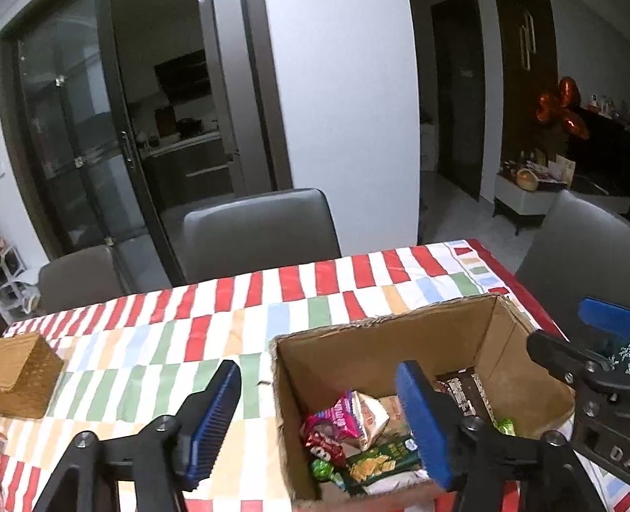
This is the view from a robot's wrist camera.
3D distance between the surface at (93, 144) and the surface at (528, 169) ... 2.791 m
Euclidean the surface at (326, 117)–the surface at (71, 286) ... 1.098 m
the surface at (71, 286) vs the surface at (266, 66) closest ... the surface at (71, 286)
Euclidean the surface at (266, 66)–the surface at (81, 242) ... 1.442 m
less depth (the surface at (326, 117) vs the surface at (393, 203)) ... the surface at (326, 117)
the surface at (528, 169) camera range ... 1.758 m
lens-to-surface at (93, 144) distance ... 1.139 m
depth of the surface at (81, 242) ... 1.408 m
